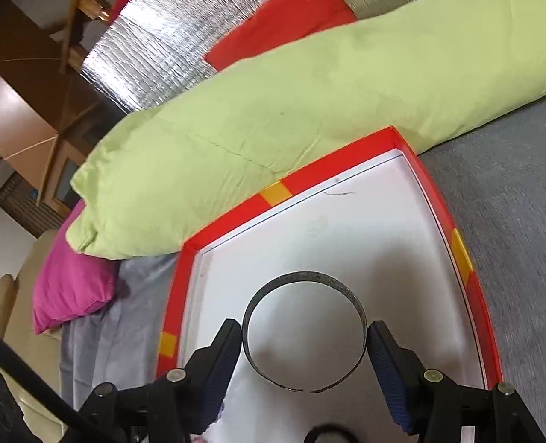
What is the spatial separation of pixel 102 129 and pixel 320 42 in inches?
35.06

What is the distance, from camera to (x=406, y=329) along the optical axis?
11.8 centimetres

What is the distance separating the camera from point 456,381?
0.274ft

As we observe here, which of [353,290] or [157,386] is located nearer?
[157,386]

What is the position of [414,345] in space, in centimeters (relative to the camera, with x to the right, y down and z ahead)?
(7.2, 6.3, 10.9)

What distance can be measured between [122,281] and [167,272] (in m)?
0.190

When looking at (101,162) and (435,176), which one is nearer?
(435,176)

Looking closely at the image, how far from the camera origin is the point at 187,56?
0.682 meters

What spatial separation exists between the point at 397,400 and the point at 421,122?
0.638 ft

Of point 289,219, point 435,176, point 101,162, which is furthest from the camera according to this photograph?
point 101,162

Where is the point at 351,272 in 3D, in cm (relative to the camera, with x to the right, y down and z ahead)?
(5.1, 3.3, 16.4)

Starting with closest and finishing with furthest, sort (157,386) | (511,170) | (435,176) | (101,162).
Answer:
1. (157,386)
2. (511,170)
3. (435,176)
4. (101,162)

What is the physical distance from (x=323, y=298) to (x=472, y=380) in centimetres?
10.6

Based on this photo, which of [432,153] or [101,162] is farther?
[101,162]

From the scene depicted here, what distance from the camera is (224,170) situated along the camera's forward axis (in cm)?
25.6

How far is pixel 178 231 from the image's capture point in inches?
12.50

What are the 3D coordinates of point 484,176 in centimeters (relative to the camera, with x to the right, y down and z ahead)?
(15.1, -3.9, 14.4)

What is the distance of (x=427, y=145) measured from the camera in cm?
18.6

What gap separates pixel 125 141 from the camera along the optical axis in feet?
1.347

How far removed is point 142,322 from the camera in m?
0.364

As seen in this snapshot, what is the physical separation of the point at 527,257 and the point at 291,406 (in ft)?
0.559

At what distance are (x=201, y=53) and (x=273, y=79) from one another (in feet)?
2.125

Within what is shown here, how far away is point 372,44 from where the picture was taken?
175 mm
